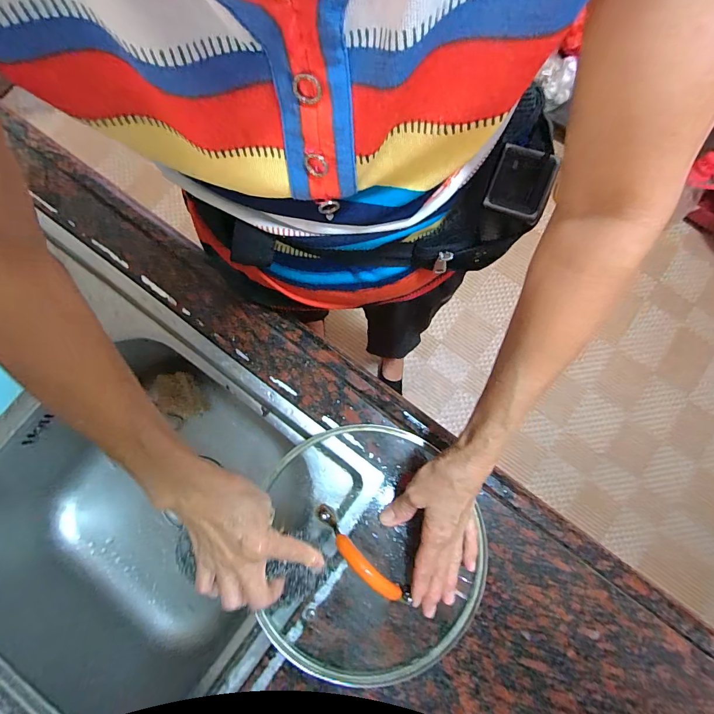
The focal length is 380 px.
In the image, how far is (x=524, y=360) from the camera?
0.942ft

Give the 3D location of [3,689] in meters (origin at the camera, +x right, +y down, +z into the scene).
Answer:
(-0.353, 0.332, 0.383)

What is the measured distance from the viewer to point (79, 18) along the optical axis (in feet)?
0.549

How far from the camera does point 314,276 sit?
34.8 centimetres

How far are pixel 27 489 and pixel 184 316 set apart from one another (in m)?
0.365

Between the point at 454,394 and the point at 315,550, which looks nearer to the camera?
the point at 315,550

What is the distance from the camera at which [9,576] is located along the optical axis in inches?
19.52

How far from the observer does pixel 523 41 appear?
6.27 inches

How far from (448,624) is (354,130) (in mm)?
438

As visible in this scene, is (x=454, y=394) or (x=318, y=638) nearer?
(x=318, y=638)

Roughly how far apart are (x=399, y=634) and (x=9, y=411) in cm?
49.4

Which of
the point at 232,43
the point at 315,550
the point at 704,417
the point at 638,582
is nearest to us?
the point at 232,43

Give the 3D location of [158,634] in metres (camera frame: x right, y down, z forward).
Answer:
(-0.274, 0.382, 0.529)

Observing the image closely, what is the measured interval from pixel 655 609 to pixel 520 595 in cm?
13.2

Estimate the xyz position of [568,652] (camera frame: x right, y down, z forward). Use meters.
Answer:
(0.212, 0.296, 0.383)

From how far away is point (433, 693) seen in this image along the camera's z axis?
37.5cm

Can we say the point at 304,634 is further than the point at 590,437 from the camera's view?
No

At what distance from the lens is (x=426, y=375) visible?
1236 millimetres

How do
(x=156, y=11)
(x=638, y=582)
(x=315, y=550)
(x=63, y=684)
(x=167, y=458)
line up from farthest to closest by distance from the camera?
(x=63, y=684)
(x=638, y=582)
(x=315, y=550)
(x=167, y=458)
(x=156, y=11)

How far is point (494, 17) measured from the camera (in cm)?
15.7

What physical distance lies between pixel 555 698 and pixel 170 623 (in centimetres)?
48.5

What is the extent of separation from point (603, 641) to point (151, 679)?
0.540 metres

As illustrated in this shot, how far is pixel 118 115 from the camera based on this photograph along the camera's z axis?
0.693 ft
